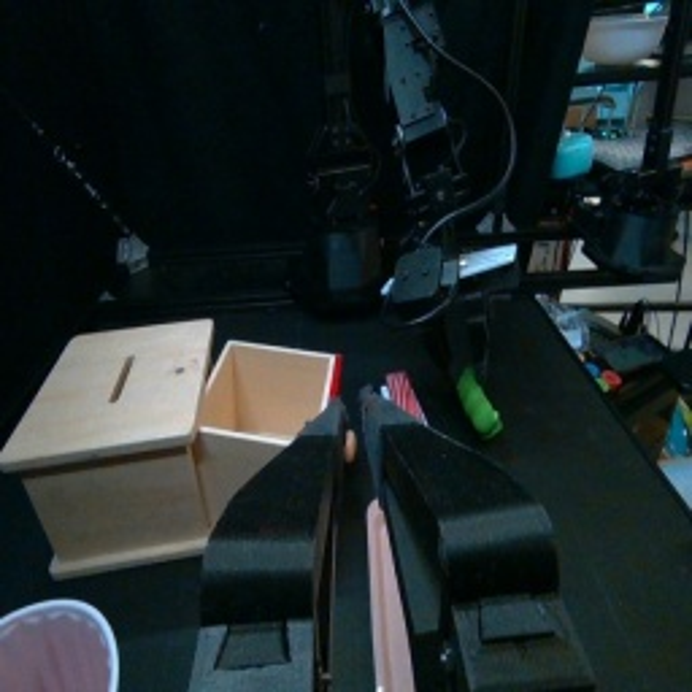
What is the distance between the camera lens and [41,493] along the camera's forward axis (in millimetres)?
325

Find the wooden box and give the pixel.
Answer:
[163, 433]

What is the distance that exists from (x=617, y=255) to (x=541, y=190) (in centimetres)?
25.6

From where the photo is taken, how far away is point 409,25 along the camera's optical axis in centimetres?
46.8

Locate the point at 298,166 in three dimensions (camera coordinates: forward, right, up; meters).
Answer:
(0.796, -0.092, 0.258)

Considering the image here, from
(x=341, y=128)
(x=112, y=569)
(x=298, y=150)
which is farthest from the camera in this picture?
(x=298, y=150)

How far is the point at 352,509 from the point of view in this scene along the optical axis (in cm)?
38.4

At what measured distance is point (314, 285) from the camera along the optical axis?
0.629 meters

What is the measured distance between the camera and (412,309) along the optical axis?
38.6 centimetres

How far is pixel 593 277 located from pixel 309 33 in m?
0.556

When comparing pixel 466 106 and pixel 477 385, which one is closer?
pixel 477 385

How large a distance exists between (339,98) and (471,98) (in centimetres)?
32.4

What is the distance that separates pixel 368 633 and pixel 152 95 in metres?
0.746

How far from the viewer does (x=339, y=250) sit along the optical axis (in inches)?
23.55

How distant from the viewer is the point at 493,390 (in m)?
0.511

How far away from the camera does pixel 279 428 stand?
1.465ft

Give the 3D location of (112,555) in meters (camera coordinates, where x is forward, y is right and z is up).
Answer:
(0.358, -0.201, -0.132)
